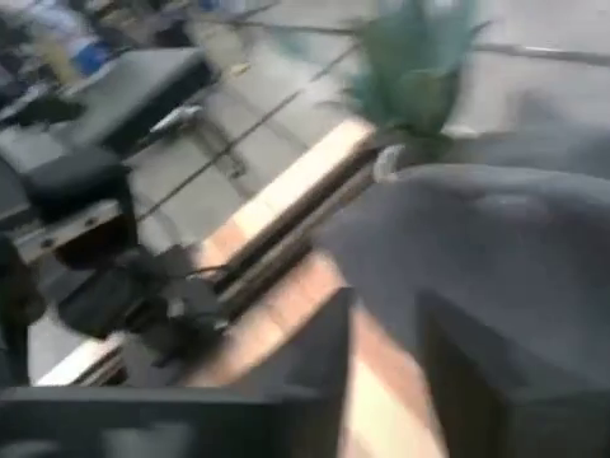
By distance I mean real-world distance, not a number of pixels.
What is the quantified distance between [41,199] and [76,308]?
23.9cm

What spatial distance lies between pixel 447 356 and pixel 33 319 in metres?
0.192

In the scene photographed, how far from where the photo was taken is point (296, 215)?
0.547 meters

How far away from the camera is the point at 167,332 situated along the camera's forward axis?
465 millimetres

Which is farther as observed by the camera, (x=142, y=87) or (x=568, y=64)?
(x=568, y=64)

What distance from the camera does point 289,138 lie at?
2654mm

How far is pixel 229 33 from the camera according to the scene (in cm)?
415.7

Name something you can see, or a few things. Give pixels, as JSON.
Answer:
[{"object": "grey hat", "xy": [547, 255]}]

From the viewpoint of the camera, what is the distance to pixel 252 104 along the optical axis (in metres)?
3.263

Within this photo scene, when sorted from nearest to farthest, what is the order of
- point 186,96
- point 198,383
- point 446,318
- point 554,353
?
point 446,318 → point 554,353 → point 198,383 → point 186,96

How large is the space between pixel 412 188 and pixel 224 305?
1.153 ft

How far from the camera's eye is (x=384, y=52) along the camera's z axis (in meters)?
0.306

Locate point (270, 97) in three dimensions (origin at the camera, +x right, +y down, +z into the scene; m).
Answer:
(-0.258, -1.003, 3.208)

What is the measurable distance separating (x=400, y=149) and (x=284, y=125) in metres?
2.549

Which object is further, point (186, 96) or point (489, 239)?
point (186, 96)

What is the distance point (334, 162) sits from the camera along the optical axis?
596 mm

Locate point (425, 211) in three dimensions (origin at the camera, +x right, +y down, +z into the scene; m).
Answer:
(0.057, -0.008, 0.192)

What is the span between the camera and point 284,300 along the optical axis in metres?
0.476
